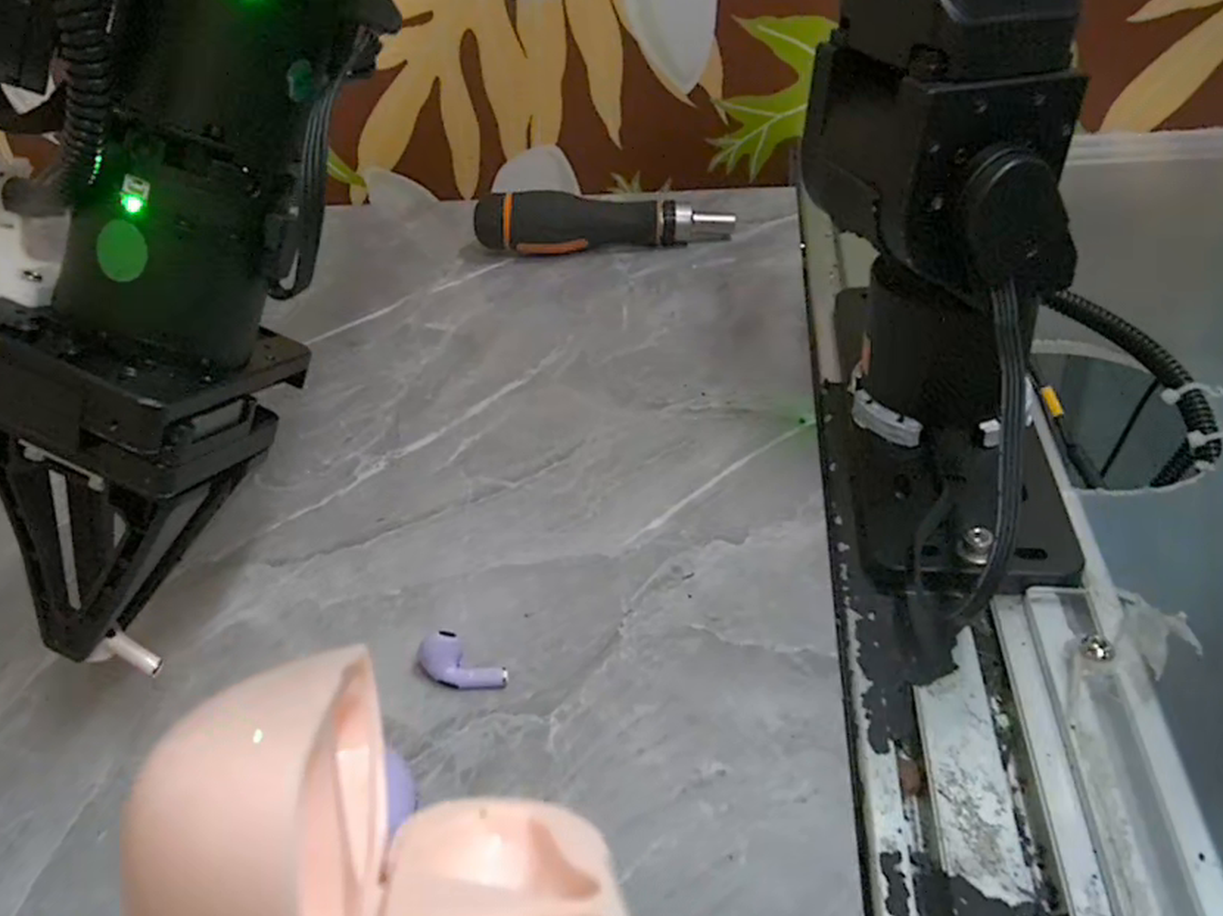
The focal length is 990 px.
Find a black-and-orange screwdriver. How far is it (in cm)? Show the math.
Location: (541, 223)
Opposite edges: (475, 222), (734, 222)
Size in pixels = 734 - 475 = 259 px
Physical size ~ 15.4 cm
Depth = focal length * physical size / size in pixels = 990 * 15.4 / 259 = 58.9 cm
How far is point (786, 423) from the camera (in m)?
0.444
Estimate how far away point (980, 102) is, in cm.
30.5
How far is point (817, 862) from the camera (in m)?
0.283
